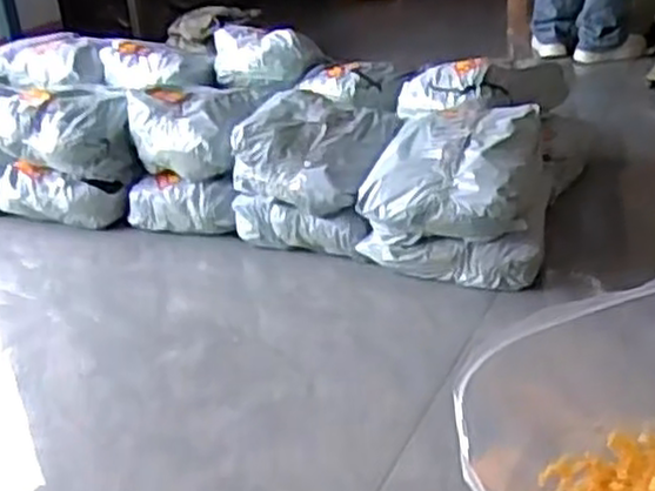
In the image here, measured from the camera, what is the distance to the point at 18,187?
75.19 inches

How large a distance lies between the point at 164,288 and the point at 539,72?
930 mm

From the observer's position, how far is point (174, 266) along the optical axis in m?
1.829

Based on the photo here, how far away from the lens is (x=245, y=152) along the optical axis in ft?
5.626

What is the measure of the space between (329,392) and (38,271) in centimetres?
88.7

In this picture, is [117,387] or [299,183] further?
[299,183]

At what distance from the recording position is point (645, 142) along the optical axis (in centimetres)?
259.4

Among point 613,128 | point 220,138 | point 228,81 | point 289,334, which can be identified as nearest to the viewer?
point 289,334

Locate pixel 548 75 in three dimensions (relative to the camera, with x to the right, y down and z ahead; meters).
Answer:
(0.490, -0.377, 1.907)

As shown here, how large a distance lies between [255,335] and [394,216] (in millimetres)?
337

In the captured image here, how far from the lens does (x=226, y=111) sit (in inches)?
71.66

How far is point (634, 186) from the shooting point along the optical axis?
9.159 ft

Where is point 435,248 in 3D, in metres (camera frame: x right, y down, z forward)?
(0.203, 0.006, 1.622)

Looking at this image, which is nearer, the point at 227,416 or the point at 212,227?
the point at 227,416

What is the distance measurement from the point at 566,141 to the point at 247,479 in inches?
43.32

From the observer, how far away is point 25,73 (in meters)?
2.180

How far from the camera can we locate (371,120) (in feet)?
5.993

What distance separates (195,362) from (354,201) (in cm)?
44.2

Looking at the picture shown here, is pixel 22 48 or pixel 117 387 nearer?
pixel 117 387

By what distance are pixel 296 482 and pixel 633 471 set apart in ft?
2.212

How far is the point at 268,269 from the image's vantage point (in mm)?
1774

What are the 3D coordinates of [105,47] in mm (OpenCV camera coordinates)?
(-564, -503, 2209)

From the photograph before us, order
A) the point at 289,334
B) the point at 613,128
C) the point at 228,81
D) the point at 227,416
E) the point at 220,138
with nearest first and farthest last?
the point at 227,416
the point at 289,334
the point at 220,138
the point at 228,81
the point at 613,128
